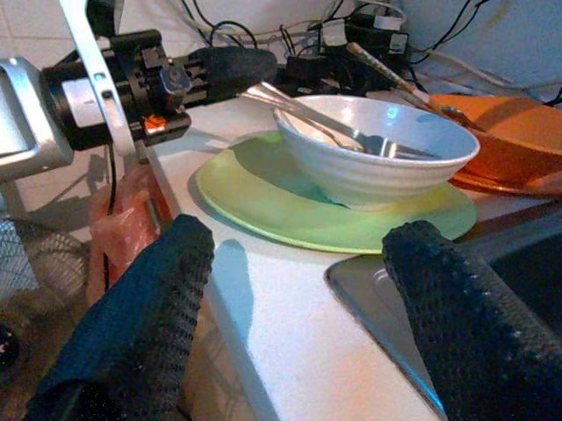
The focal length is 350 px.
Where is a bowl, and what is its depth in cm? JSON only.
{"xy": [357, 180], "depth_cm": 23.3}
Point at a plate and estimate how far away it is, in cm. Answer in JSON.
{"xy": [252, 183], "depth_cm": 30.3}
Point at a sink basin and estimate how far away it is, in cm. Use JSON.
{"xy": [522, 247], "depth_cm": 27.8}
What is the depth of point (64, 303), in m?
0.726
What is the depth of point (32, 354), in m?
0.692
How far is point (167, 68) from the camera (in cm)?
19.6
